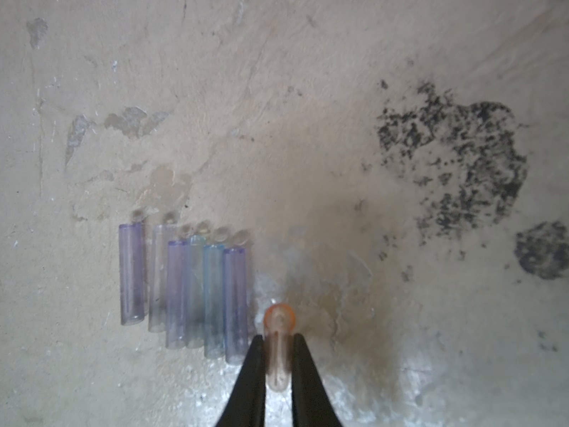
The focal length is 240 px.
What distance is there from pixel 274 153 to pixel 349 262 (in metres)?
0.06

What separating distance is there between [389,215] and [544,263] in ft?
0.18

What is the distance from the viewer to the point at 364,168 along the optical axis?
0.335 ft

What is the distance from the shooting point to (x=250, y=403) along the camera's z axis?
0.06 m

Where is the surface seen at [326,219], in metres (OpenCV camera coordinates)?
(0.018, 0.002, 0.105)

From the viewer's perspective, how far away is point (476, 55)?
0.09 meters

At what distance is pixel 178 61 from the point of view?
0.12 meters

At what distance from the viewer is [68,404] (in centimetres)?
13.4

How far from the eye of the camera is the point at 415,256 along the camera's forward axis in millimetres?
98

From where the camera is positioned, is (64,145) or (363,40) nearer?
(363,40)

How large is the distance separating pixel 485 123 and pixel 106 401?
219mm

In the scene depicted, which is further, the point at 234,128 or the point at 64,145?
the point at 64,145

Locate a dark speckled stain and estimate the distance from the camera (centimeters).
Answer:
(453, 159), 9.5 centimeters

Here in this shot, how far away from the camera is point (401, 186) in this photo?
0.10m

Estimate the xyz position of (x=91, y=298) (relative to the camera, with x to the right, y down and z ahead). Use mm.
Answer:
(-109, 45, 131)

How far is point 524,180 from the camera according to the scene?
0.09 meters

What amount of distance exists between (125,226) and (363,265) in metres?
0.12
